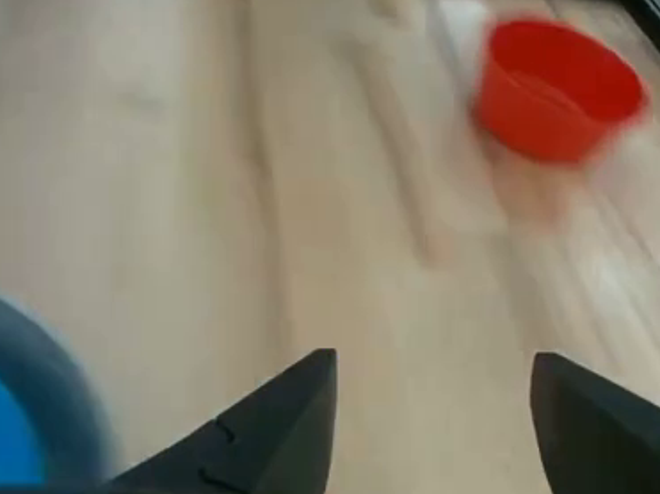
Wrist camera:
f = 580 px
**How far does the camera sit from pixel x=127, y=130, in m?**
Close to 0.31 m.

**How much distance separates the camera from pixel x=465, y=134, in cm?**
It's about 37 cm away.

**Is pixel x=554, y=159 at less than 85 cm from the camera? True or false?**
True.

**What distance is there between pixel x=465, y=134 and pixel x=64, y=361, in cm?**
The distance is about 28 cm.

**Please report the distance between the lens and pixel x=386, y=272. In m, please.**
It's 0.29 m away.

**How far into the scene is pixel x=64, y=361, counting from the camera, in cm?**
Approximately 17 cm.

